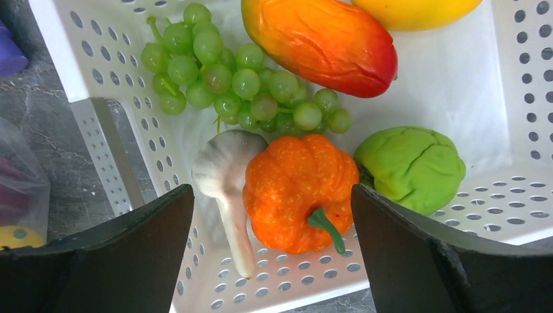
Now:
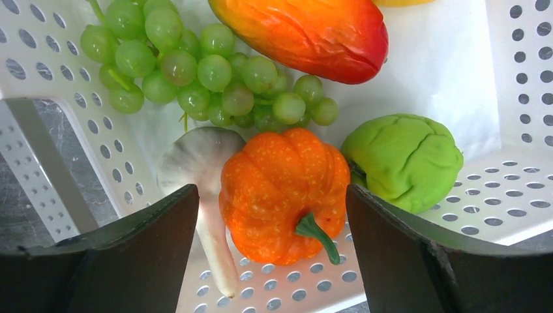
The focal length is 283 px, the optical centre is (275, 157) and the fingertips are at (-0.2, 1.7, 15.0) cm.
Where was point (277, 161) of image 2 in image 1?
[294, 159]
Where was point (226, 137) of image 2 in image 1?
[252, 139]
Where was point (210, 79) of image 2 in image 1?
[242, 89]
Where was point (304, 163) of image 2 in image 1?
[317, 162]
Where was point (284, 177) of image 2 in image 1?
[299, 173]
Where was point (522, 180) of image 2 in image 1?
[526, 194]
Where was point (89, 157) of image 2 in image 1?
[141, 148]
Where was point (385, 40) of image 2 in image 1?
[394, 60]
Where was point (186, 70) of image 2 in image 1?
[222, 81]
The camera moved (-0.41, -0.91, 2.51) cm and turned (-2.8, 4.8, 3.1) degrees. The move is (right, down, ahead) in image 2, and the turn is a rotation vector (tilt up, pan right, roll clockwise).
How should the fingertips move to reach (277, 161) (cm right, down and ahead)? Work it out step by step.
Match in image 1: (294, 159)
Lens distortion: small
Without the rotation = (294, 159) rotated by (2.8, -4.8, -3.1) degrees = (270, 145)
Disparity in y = 145 - 161 = -16 px
Pixels from centre = 145 - 157 = -12 px
Depth = (focal length * move down - pixels from centre * move ahead) / disparity = (283 * (-0.91) - (-12) * 2.51) / (-16) = (-257.53 - (-30.12)) / (-16) = -227.41 / (-16) = 14.2 cm
Right of the camera = (x - centre x) * depth / focal length = (277 - 275) * 14.2 / 283 = 0.1 cm
Down from the camera = (y - centre y) * depth / focal length = (161 - 157) * 14.2 / 283 = 0.2 cm
Offset = (right, down, depth) - fingertips = (0.1, 0.2, 14.2) - (-0.2, 1.7, 15.0) = (0.3, -1.5, -0.8) cm
Between the fingers? maybe
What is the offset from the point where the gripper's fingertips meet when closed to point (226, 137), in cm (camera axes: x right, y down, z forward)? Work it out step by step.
Match in image 1: (252, 139)
Lens distortion: small
Without the rotation = (252, 139) rotated by (2.8, -4.8, -3.1) degrees = (226, 127)
Disparity in y = 127 - 137 = -10 px
Pixels from centre = 127 - 157 = -30 px
Depth = (focal length * move down - pixels from centre * move ahead) / disparity = (283 * (-0.91) - (-30) * 2.51) / (-10) = (-257.53 - (-75.3)) / (-10) = -182.23 / (-10) = 18.2 cm
Right of the camera = (x - centre x) * depth / focal length = (226 - 275) * 18.2 / 283 = -3.2 cm
Down from the camera = (y - centre y) * depth / focal length = (137 - 157) * 18.2 / 283 = -1.3 cm
Offset = (right, down, depth) - fingertips = (-3.2, -1.3, 18.2) - (-0.2, 1.7, 15.0) = (-3.0, -3.0, 3.2) cm
Between the fingers? no
